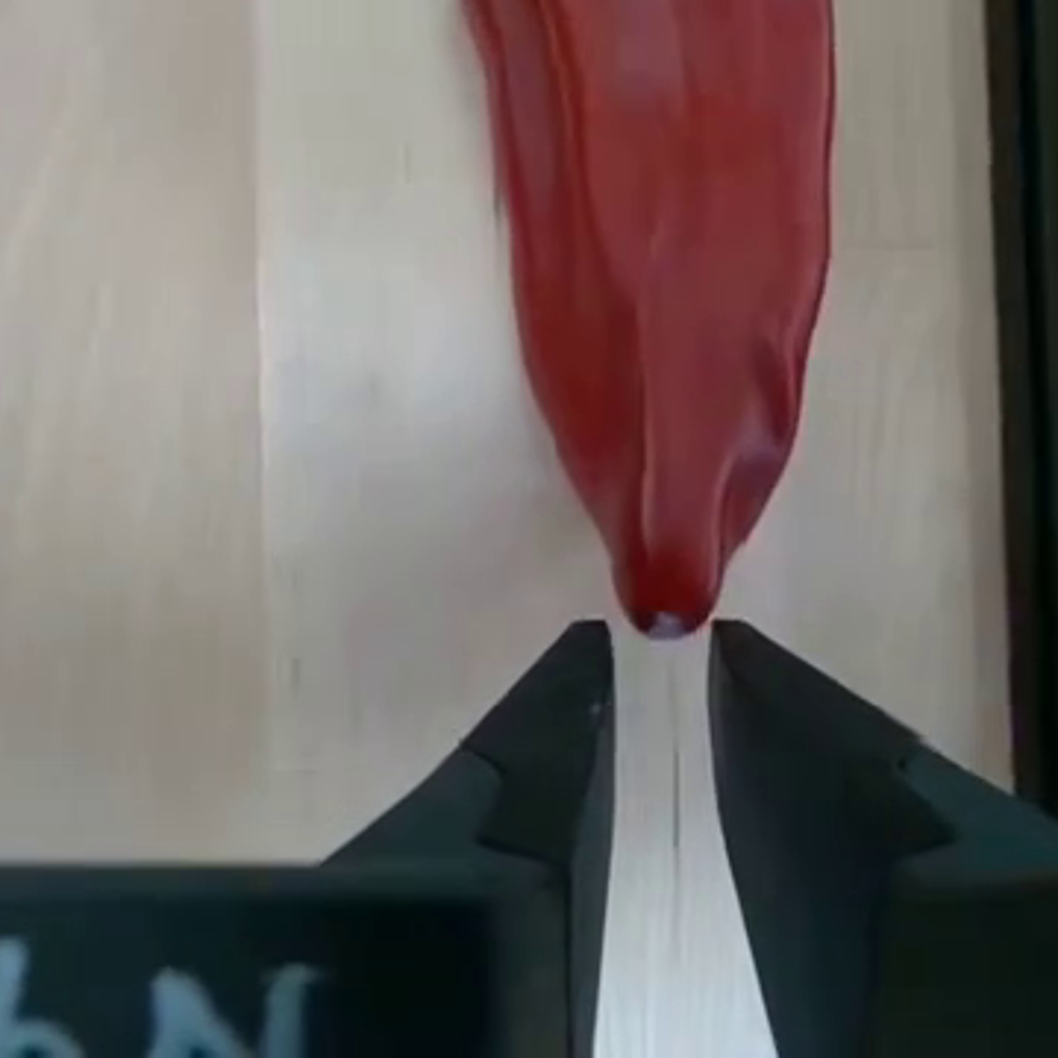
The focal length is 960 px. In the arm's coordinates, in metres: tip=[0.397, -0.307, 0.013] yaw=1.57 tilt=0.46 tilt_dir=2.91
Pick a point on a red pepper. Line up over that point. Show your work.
Red pepper: pixel (662, 98)
Where the gripper would land: (619, 683)
Offset right in the image ≈ 0.001 m
Offset up in the image ≈ 0.068 m
Image right, in the arm's axes = (cos(yaw), sin(yaw)) = (cos(1.57), sin(1.57)) = (0.001, 1.000)
Image up, in the arm's axes = (-sin(yaw), cos(yaw)) = (-1.000, 0.001)
Move = offset right × image right + offset up × image up = 0.001 × (0.001, 1.000) + 0.068 × (-1.000, 0.001) = (-0.068, 0.001) m
Goal = tip + move = (0.397, -0.307) + (-0.068, 0.001) = (0.329, -0.306) m
Length of the move = √((-0.068)² + 0.001²) = 0.068 m
Lined up already (within 0.02 m)? 0.068 ≥ 0.02, so no
